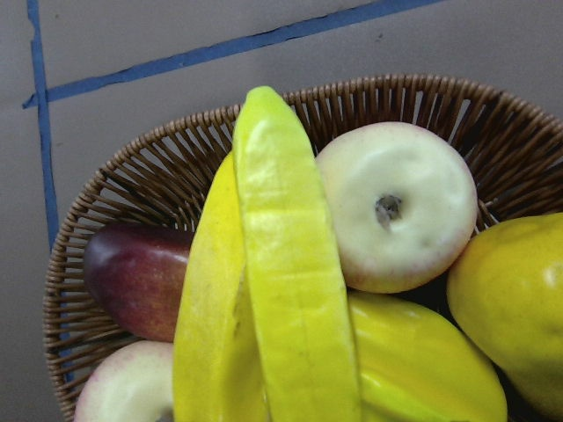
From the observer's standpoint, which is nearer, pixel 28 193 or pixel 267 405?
pixel 267 405

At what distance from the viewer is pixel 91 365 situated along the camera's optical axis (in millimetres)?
248

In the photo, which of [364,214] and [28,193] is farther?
[28,193]

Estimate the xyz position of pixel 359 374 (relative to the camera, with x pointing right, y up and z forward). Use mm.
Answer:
(26, -56, 138)

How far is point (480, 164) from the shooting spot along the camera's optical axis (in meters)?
0.21

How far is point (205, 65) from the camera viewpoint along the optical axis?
0.27 meters

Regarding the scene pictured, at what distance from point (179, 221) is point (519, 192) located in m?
0.19

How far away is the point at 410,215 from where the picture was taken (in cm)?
16.1

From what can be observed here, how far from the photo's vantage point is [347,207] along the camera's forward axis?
6.53 inches

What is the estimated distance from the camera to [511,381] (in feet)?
0.57

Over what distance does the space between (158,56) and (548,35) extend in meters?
0.24

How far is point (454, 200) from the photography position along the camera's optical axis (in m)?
0.16

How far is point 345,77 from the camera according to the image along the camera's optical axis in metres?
0.25

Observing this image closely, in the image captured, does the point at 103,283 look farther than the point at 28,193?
No

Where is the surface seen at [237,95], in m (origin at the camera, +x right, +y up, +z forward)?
(-0.029, 0.074, 0.264)

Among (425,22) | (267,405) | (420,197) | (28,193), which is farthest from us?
(28,193)

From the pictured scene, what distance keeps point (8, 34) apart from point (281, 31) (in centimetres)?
21.5

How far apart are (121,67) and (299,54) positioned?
126 mm

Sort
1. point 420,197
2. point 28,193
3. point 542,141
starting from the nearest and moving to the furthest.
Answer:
point 420,197 → point 542,141 → point 28,193

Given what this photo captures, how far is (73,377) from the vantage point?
242mm

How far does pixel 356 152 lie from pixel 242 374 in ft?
0.32

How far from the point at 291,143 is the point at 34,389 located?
280mm

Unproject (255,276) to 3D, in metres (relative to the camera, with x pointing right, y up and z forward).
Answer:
(-0.009, -0.023, 0.139)
